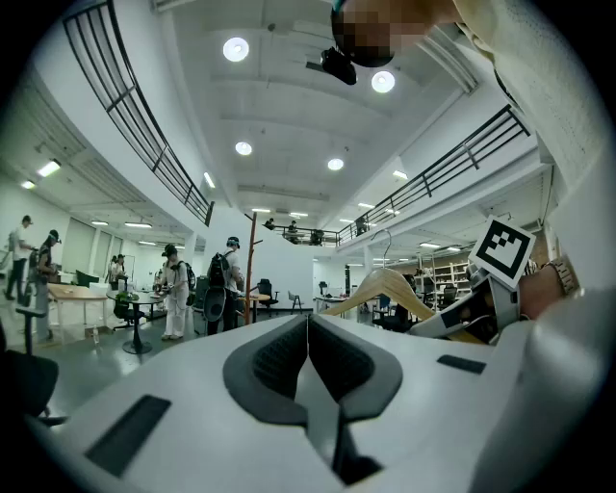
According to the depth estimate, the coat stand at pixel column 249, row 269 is 4.0 feet from the camera.
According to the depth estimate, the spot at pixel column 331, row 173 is 18.6 feet from the camera.
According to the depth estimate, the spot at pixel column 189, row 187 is 11.5 feet from the camera.
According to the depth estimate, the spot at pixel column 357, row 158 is 15.9 feet from the camera.
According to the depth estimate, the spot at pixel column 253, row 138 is 14.0 feet from the camera.
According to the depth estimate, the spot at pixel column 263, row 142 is 14.5 feet from the camera.
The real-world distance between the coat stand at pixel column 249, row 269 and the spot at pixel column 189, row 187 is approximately 14.2 feet.
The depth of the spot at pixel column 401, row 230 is 13.9 feet.
